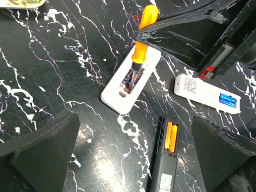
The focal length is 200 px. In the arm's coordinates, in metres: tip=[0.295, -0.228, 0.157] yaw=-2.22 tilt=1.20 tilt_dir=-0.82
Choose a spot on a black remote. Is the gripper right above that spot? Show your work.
Black remote: pixel (165, 173)
Going straight down, the gripper lands at: (91, 134)
Offset right in the picture ≈ 0.111 m
Offset up in the picture ≈ -0.052 m
Picture right, in the arm's axes = (cos(yaw), sin(yaw)) = (cos(-2.22), sin(-2.22)) = (-0.605, -0.797)
Picture up, in the arm's axes = (-sin(yaw), cos(yaw)) = (0.797, -0.605)
Move = offset right * picture right + offset up * picture up = 0.111 * (-0.605, -0.797) + (-0.052) * (0.797, -0.605) = (-0.109, -0.057) m
New position = tip + move = (0.295, -0.228) + (-0.109, -0.057) = (0.186, -0.285) m
Distance to move = sqrt((-0.109)^2 + (-0.057)^2) = 0.123 m
Lined up (within 0.02 m)? 0.123 >= 0.02, so no
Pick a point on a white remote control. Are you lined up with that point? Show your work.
White remote control: pixel (125, 97)
Going straight down, the gripper lands at: (91, 134)
Offset right in the picture ≈ 0.043 m
Offset up in the picture ≈ 0.055 m
Picture right, in the arm's axes = (cos(yaw), sin(yaw)) = (cos(-2.22), sin(-2.22)) = (-0.605, -0.797)
Picture up, in the arm's axes = (-sin(yaw), cos(yaw)) = (0.797, -0.605)
Move = offset right * picture right + offset up * picture up = 0.043 * (-0.605, -0.797) + 0.055 * (0.797, -0.605) = (0.018, -0.068) m
New position = tip + move = (0.295, -0.228) + (0.018, -0.068) = (0.313, -0.296) m
Distance to move = sqrt(0.018^2 + (-0.068)^2) = 0.070 m
Lined up (within 0.02 m)? 0.070 >= 0.02, so no
